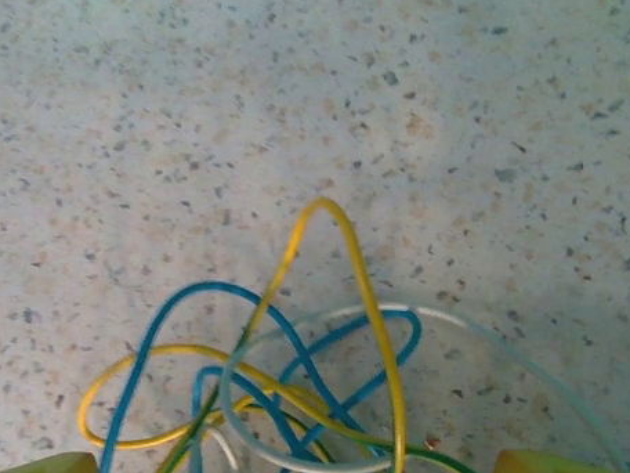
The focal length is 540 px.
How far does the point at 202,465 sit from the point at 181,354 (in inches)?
1.10

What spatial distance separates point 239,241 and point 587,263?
0.267 feet

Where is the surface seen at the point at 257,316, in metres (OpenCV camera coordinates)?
(-0.014, 0.019, 0.129)

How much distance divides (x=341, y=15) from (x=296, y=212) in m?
0.059

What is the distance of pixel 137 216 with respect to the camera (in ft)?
0.508

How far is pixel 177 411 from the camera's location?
0.428ft

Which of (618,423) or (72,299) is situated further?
(72,299)

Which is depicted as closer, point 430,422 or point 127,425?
point 430,422

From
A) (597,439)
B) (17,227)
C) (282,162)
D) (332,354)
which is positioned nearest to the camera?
(597,439)

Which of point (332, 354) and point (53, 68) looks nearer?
point (332, 354)

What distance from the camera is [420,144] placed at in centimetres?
13.6

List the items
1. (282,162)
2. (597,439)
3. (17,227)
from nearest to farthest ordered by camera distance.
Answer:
1. (597,439)
2. (282,162)
3. (17,227)

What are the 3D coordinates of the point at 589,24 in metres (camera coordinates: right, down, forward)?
(0.064, -0.050, 0.134)

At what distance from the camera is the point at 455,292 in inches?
4.77

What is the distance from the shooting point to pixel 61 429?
138 mm

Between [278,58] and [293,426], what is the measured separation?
0.102m

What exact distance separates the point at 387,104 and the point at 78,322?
104mm

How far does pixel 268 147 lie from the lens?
0.149m

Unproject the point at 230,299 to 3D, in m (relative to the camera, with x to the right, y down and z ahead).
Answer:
(-0.022, 0.016, 0.137)

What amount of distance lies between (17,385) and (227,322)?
0.223 feet

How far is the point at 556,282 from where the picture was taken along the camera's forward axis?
116 mm

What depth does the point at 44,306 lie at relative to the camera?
154mm

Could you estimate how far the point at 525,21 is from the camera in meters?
0.139
